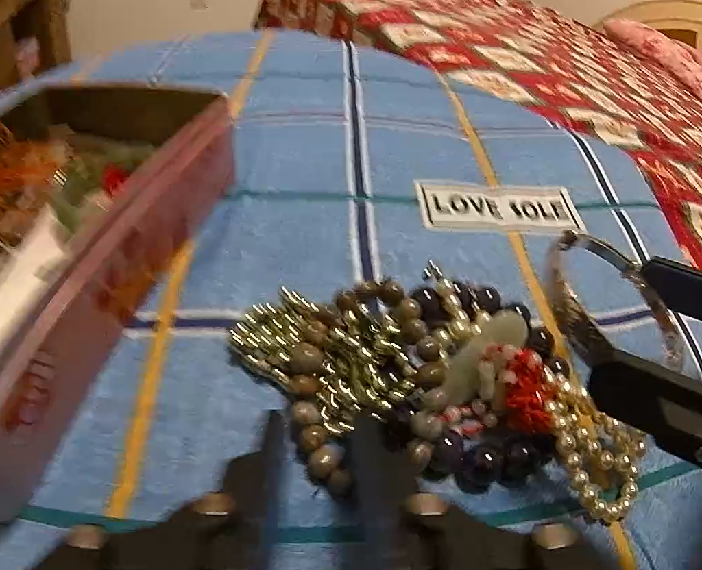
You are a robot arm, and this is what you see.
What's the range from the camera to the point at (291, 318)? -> 14.5 cm
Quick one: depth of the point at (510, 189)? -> 22.7 cm
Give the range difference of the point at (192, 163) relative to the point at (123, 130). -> -5.0 cm
